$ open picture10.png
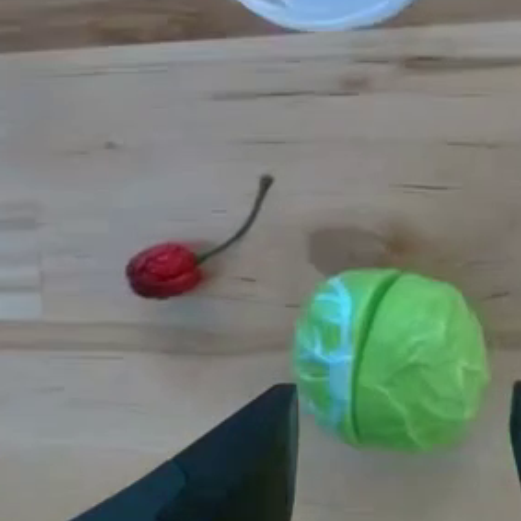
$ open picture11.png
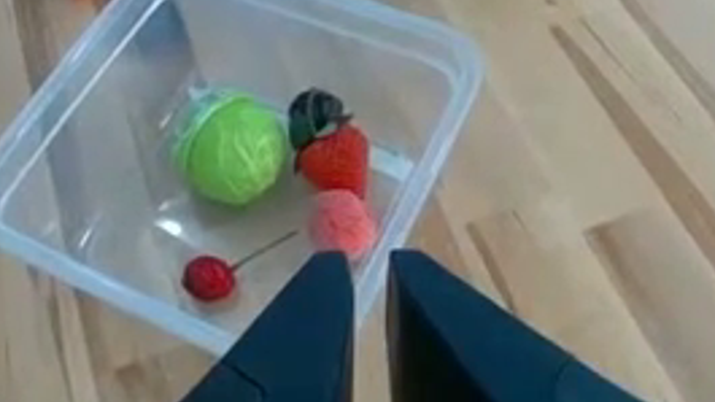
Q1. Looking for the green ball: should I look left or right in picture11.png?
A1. left

